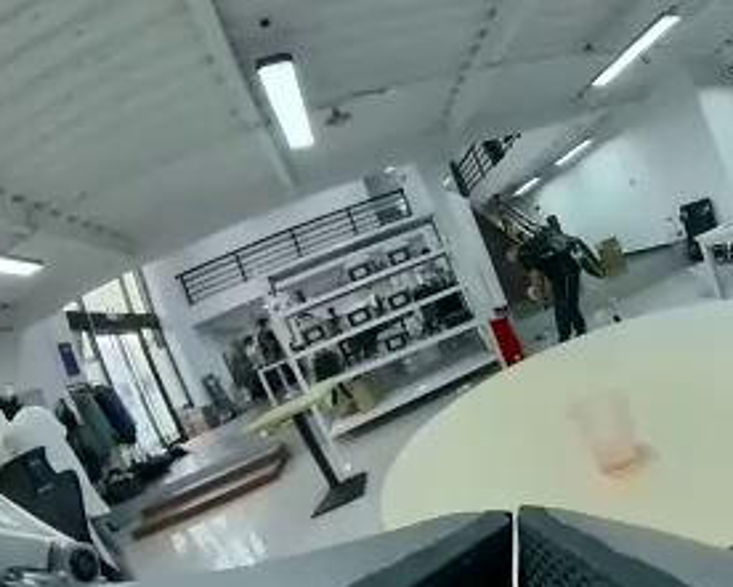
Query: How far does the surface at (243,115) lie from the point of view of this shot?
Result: 3.036 metres
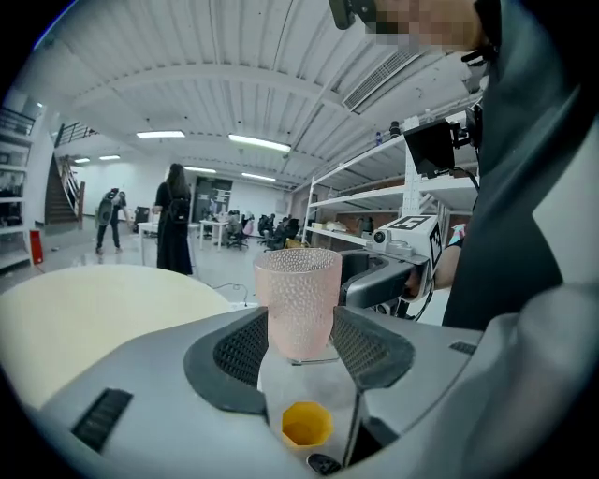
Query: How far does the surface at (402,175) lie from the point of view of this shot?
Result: 1.429 metres
